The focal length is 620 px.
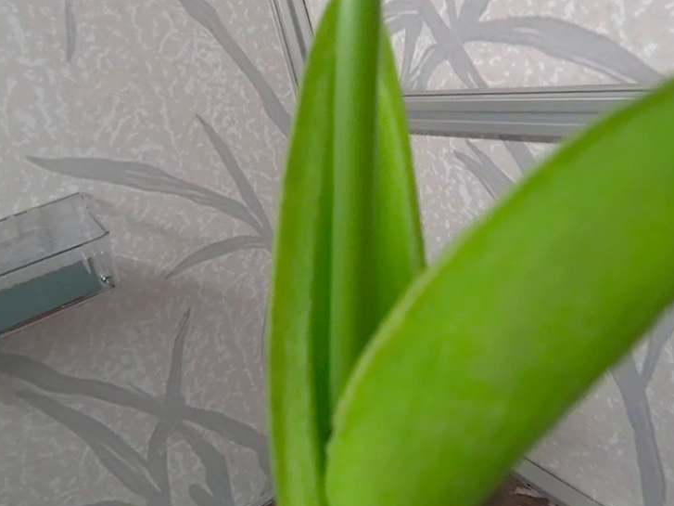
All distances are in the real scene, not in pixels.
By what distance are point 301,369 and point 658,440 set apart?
59.1 centimetres

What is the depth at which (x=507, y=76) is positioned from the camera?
1.763ft

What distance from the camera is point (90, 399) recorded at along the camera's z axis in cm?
74.1

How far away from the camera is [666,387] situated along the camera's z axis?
0.541m

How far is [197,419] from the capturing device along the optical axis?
2.668 ft

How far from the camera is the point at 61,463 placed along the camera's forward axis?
0.737m

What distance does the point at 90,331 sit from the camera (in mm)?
726

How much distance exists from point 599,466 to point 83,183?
0.607 metres

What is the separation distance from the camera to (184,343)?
2.579 ft

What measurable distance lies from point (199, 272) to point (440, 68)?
0.377 metres

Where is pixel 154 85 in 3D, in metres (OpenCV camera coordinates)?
(-0.212, -0.183, 0.709)

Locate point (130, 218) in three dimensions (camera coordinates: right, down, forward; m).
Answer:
(-0.240, -0.040, 0.725)

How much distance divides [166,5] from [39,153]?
0.209m

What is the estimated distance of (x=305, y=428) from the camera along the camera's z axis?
0.252 ft

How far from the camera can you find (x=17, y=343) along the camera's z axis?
68.8cm

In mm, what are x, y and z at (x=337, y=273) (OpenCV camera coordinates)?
(0, 2, 76)
